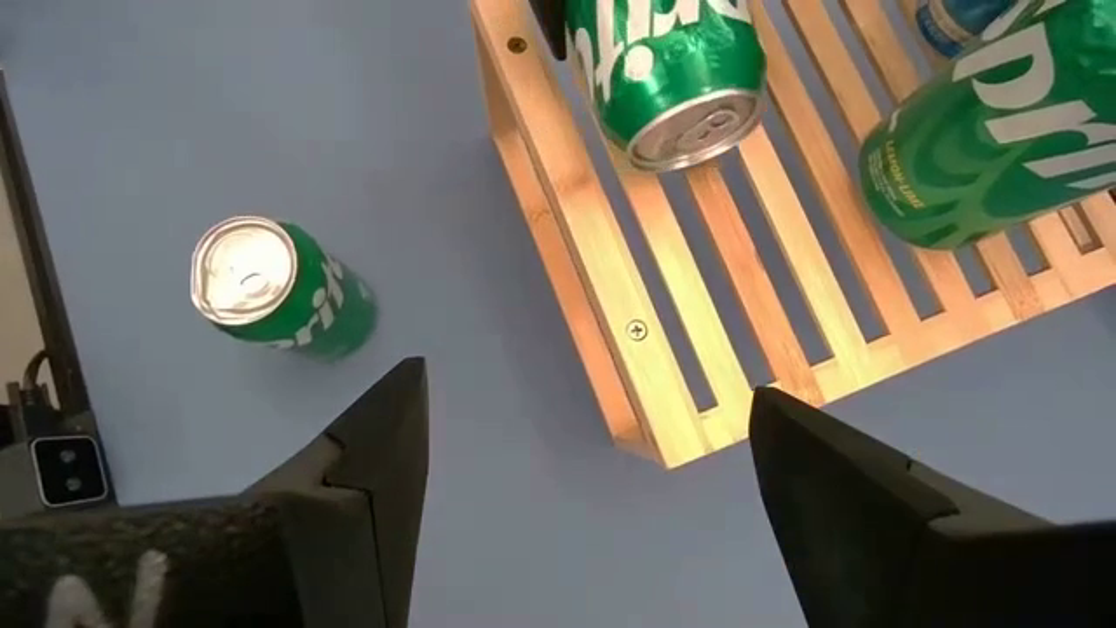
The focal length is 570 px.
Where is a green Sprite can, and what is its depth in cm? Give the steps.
Pixel: (276, 293)
Edges: (270, 345), (299, 228)
Apparent size = √((299 - 270)² + (345 - 228)²) = 121 px
Real size ≈ 6.2 cm
Depth = focal length · real size / apparent size = 570 · 6.2 / 121 = 29.2 cm
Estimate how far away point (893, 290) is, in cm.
23.9
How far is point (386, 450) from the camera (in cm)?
7.4
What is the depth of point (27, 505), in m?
0.314
